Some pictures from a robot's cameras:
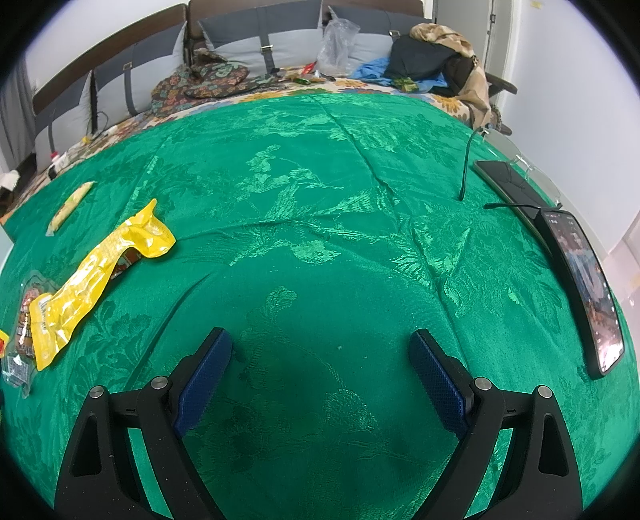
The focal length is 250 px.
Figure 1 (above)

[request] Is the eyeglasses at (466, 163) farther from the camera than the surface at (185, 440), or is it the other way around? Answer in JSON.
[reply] {"result": "eyeglasses at (466, 163)"}
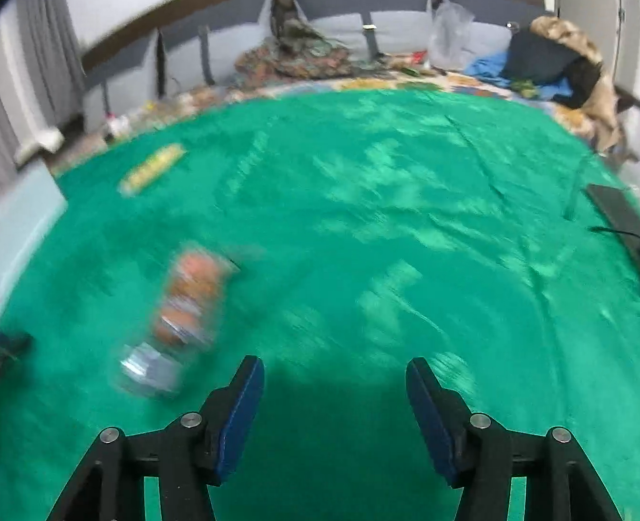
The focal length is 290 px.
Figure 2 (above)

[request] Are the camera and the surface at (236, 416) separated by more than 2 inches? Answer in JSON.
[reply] {"result": true}
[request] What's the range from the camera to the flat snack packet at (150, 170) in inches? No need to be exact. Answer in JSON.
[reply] {"result_in": 13}
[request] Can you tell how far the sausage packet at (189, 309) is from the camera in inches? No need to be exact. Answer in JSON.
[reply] {"result_in": 6}
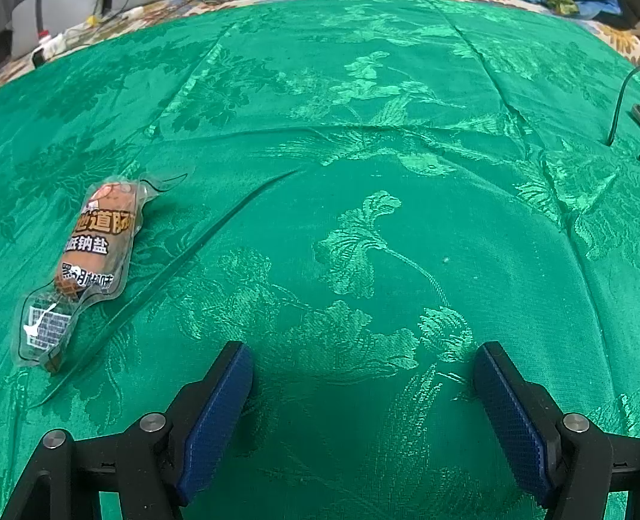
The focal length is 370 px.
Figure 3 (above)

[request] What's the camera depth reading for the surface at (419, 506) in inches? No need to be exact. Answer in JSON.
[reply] {"result_in": 4}
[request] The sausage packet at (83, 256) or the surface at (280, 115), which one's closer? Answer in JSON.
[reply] {"result": "sausage packet at (83, 256)"}
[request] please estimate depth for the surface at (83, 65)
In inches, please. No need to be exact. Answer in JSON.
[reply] {"result_in": 15}
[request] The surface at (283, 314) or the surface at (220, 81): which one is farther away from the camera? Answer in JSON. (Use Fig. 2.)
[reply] {"result": "surface at (220, 81)"}
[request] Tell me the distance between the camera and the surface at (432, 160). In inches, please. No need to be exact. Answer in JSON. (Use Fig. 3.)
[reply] {"result_in": 7}
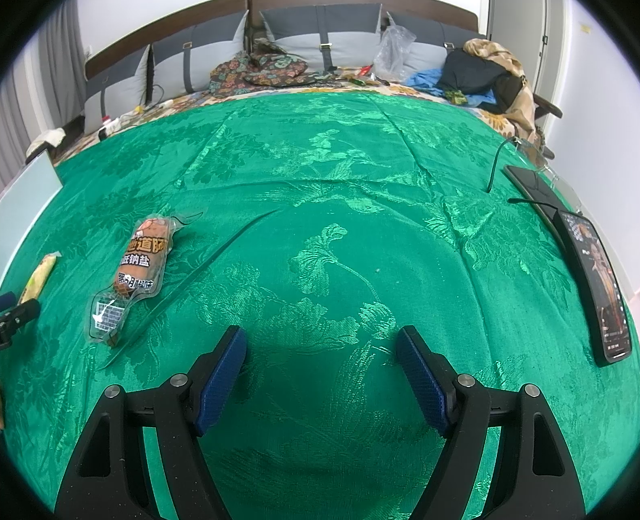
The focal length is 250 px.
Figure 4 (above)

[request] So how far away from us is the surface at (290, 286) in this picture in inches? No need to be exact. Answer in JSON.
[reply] {"result_in": 6}
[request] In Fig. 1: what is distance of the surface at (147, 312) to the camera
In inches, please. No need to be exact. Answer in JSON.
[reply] {"result_in": 5}
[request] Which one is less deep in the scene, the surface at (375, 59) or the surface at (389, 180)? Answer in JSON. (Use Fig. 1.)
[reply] {"result": "surface at (389, 180)"}
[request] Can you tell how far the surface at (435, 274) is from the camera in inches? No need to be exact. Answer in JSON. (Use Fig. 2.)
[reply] {"result_in": 7}
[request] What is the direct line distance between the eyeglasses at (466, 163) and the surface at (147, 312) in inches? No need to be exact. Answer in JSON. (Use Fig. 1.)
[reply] {"result_in": 13}
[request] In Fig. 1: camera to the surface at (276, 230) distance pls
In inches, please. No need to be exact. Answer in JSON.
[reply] {"result_in": 6}
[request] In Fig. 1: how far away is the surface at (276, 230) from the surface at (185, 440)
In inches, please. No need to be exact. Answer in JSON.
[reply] {"result_in": 5}
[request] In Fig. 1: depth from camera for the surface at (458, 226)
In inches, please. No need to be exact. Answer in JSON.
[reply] {"result_in": 7}
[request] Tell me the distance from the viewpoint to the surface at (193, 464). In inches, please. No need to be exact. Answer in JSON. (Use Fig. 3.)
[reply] {"result_in": 3}
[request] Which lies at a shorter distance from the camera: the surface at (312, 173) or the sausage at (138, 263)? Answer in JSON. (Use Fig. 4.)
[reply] {"result": "sausage at (138, 263)"}
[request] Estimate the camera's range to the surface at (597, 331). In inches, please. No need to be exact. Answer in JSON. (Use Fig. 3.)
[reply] {"result_in": 5}
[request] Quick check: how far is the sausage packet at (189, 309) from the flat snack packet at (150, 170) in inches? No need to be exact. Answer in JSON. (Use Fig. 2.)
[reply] {"result_in": 11}
